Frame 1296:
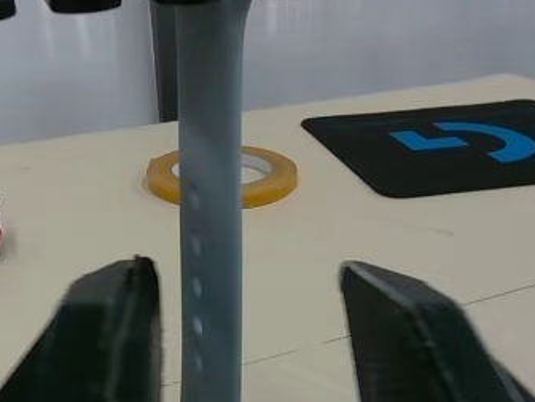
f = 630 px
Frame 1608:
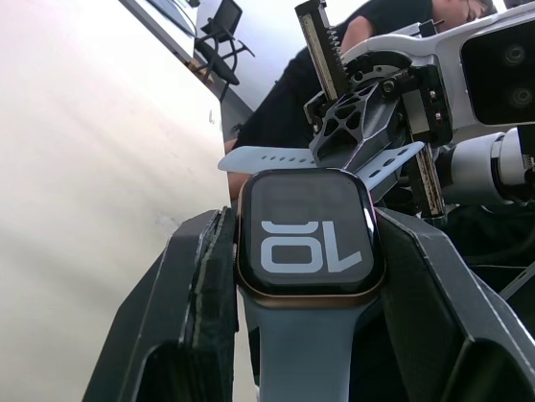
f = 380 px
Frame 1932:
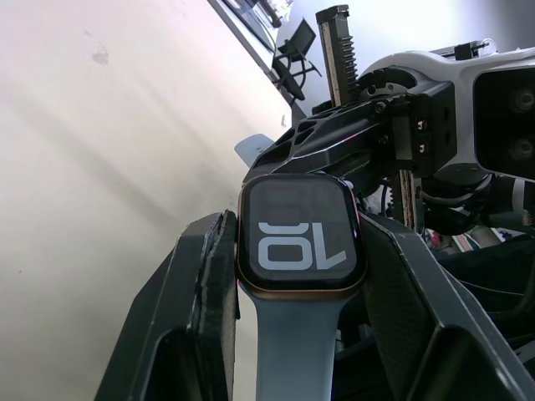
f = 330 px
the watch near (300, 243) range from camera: 86 mm.
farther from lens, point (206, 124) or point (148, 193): Point (206, 124).
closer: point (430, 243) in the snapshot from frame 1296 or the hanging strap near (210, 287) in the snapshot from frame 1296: The hanging strap near (210, 287) in the snapshot from frame 1296.
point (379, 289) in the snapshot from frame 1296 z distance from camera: 84 mm.
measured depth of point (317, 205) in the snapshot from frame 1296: 445 mm.
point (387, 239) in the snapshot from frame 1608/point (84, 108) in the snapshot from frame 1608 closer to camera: Point (387, 239) in the snapshot from frame 1608.
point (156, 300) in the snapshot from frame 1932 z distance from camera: 61 mm.
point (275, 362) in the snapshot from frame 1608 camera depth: 90 mm.
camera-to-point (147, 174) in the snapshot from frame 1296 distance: 503 mm.
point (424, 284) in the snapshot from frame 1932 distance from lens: 62 mm.
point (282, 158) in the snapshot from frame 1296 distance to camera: 519 mm.
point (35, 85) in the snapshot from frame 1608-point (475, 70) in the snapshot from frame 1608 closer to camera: Point (475, 70) in the snapshot from frame 1608.
